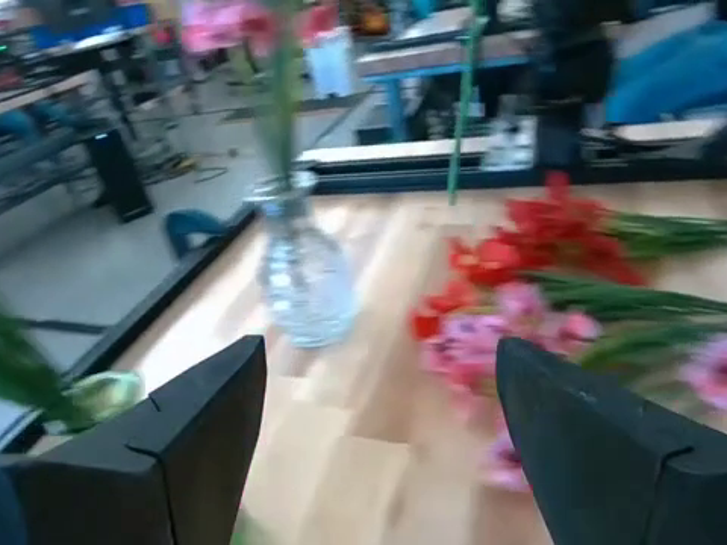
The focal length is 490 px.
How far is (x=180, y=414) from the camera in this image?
6.8 centimetres

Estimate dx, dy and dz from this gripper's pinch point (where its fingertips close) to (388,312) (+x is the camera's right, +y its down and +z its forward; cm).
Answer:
(1.5, 1.4, 31.1)

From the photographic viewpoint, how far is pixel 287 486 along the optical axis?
292 mm

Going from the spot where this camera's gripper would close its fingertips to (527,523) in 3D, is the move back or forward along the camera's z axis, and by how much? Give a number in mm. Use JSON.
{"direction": "forward", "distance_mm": 141}

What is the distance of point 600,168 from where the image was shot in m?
0.543

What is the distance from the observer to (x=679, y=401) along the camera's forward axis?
0.972ft

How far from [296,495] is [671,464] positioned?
10.30 inches

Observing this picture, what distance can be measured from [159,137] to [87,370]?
15.704ft

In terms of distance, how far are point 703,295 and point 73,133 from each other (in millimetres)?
3640

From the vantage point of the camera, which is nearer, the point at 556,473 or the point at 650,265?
the point at 556,473

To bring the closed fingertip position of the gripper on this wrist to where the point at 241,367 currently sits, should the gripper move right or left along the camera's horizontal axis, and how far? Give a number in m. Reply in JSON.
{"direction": "left", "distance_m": 0.027}

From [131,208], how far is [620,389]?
352.7 centimetres

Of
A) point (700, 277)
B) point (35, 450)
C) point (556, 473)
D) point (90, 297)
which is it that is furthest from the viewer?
point (90, 297)

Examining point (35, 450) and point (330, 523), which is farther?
point (35, 450)

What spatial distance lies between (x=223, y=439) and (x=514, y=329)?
0.939 feet

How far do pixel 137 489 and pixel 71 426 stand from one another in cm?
17.0

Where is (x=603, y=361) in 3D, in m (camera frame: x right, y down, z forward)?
(0.156, 0.058, 0.325)

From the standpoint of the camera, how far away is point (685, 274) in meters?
0.395

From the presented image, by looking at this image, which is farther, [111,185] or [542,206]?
[111,185]

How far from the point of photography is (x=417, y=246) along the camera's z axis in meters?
0.507

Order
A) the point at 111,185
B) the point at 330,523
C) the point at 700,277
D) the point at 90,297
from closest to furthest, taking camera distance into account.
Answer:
the point at 330,523, the point at 700,277, the point at 90,297, the point at 111,185

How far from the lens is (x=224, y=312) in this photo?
0.465 meters

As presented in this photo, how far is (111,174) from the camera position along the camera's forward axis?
120.60 inches

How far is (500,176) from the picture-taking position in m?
0.580

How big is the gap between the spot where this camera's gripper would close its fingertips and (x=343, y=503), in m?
0.202

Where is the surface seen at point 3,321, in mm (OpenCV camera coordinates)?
(-123, 17, 161)

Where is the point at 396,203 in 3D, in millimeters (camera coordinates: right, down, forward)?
(39, -84, 602)
